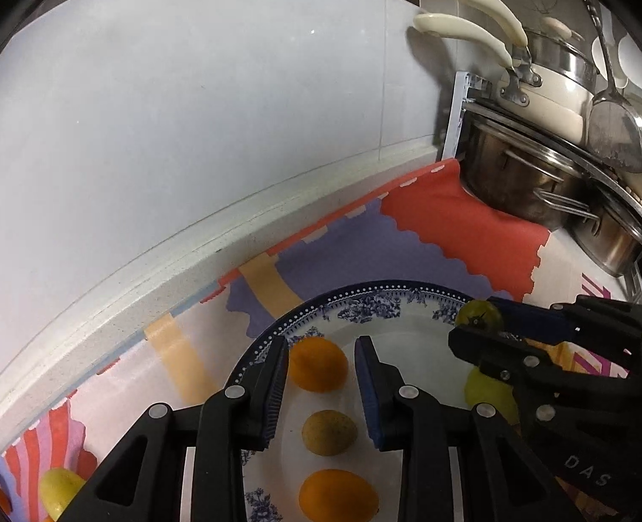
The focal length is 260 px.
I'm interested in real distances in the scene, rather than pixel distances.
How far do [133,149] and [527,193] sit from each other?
36.7 cm

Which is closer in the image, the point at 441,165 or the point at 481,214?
the point at 481,214

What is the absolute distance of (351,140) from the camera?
0.230 m

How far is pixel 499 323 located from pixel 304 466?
4.99 inches

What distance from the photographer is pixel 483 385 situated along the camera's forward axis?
0.109 m

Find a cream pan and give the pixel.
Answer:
[549,95]

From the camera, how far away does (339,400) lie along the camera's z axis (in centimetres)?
13.5

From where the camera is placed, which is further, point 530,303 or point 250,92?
point 530,303

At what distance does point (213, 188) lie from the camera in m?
0.164

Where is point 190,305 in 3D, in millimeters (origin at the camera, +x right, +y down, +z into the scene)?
(-95, 31, 172)

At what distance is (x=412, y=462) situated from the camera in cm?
4.7

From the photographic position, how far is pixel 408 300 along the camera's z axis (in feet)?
0.576

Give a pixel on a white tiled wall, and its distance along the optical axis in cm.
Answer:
(196,116), 12.7 cm

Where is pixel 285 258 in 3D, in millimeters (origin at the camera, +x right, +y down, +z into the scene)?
(-28, -2, 206)

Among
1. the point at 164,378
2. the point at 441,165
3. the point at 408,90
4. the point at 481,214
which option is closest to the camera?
the point at 164,378

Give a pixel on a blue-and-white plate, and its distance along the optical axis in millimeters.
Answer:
(367, 303), 175 millimeters

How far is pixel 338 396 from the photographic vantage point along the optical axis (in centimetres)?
13.6

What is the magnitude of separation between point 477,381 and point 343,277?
12.5 centimetres

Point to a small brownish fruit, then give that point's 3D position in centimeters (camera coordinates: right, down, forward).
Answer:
[329, 433], at (0.4, 8.3, 10.8)

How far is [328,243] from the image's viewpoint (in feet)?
0.726

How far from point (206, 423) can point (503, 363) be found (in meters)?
0.109
